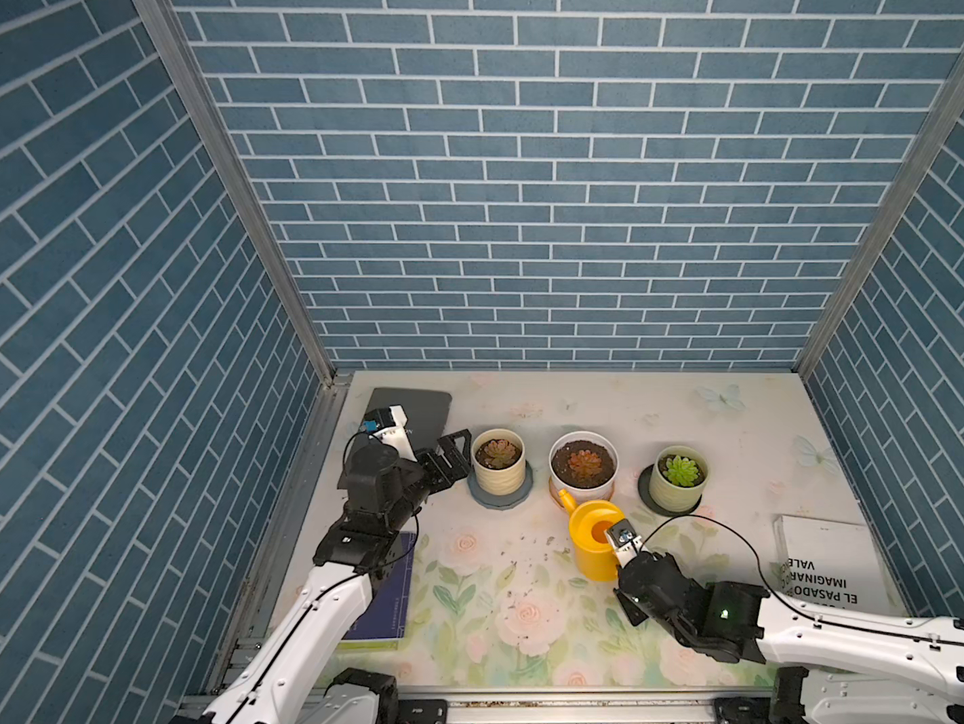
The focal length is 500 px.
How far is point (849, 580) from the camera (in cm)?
85.5
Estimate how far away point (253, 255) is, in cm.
97.4
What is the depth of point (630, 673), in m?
0.81
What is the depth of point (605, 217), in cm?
96.4
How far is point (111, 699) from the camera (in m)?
0.64
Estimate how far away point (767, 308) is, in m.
1.13
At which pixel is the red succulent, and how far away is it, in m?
(586, 463), 0.935 m
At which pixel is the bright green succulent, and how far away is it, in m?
(682, 471), 0.947 m
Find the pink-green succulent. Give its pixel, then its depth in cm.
(495, 453), 97.1 cm
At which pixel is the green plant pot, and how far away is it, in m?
(678, 475), 0.940 m
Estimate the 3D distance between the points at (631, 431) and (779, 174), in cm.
57.1
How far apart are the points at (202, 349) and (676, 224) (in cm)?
87.5
